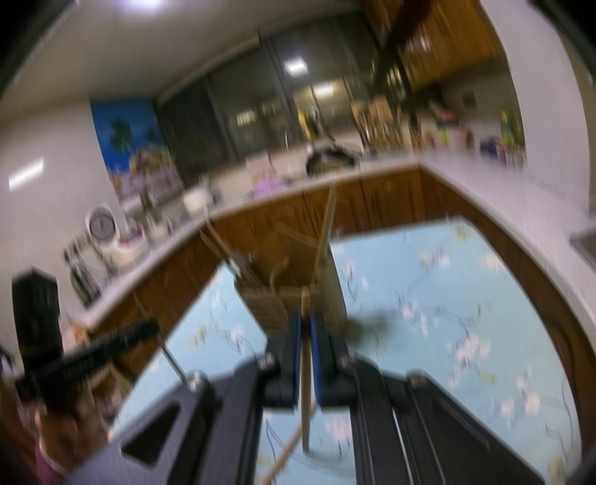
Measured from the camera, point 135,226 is 136 cm away.
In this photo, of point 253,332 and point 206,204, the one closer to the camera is point 253,332.
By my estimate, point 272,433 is 24 cm from the camera.
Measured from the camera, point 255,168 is 183 cm away.
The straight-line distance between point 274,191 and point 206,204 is 71 cm.
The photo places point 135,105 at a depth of 146 cm.
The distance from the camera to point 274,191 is 142 cm.
